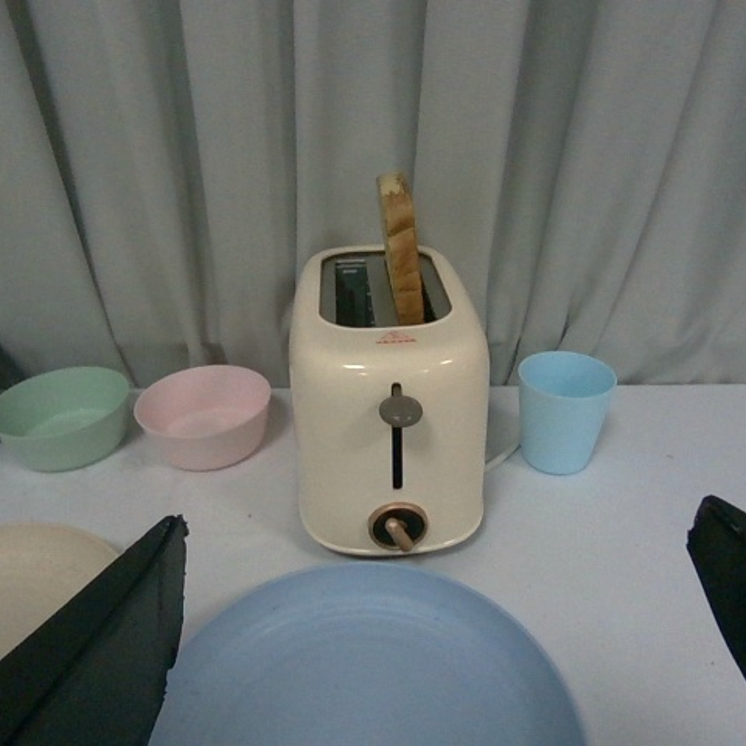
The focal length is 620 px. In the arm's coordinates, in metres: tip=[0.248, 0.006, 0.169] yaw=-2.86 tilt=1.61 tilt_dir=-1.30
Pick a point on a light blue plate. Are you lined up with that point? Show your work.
Light blue plate: pixel (372, 661)
Going straight down, the gripper lands: below the image
Error right in the image ≈ -0.009 m
Error up in the image ≈ 0.163 m
Image right, in the arm's axes = (cos(yaw), sin(yaw)) = (cos(-2.86), sin(-2.86)) = (-0.961, -0.278)
Image up, in the arm's axes = (-sin(yaw), cos(yaw)) = (0.278, -0.961)
Move = error right · image right + error up · image up = -0.009 · (-0.961, -0.278) + 0.163 · (0.278, -0.961) = (0.054, -0.154) m
Target = tip + move = (0.248, 0.006) + (0.054, -0.154) = (0.302, -0.148) m
Length of the move = √(0.054² + (-0.154)²) = 0.163 m
Lined up (within 0.02 m)? 0.163 ≥ 0.02, so no
